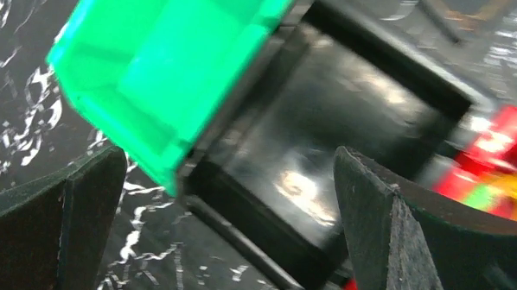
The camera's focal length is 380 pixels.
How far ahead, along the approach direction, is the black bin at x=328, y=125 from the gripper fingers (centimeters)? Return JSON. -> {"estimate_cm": 8.8}
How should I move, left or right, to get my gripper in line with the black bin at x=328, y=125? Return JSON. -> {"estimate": "right"}
